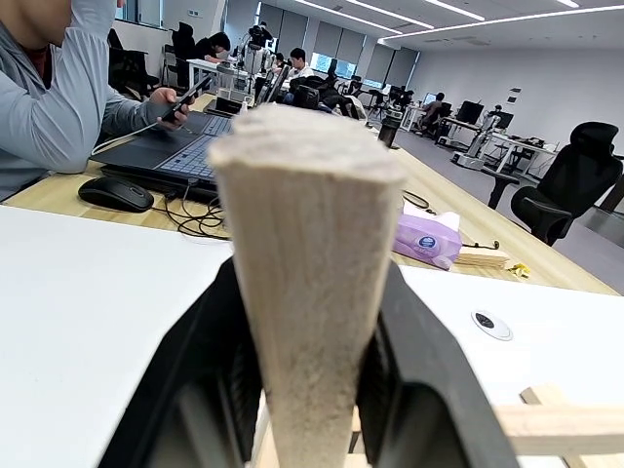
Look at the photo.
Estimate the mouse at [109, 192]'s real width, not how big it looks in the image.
It's about 5.7 cm across.
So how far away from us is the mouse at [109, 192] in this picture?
That's 48.5 cm.
